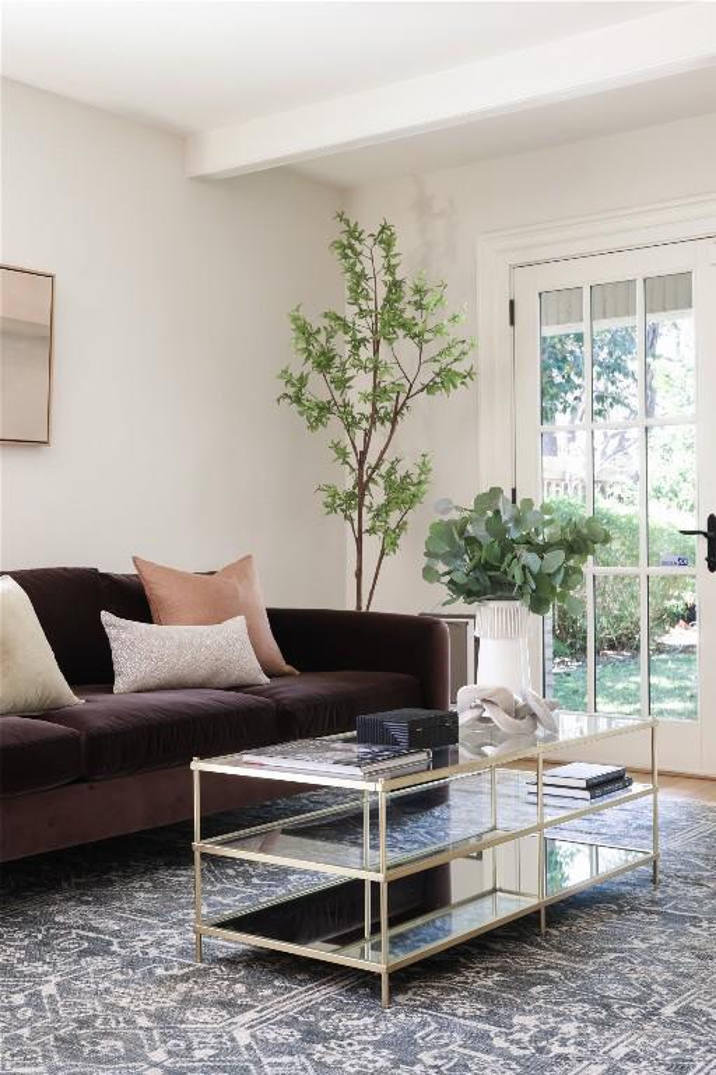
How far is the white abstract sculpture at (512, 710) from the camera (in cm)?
314.3
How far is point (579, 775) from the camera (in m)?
3.260
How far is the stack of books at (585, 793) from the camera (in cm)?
322.3
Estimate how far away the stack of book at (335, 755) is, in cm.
259.8
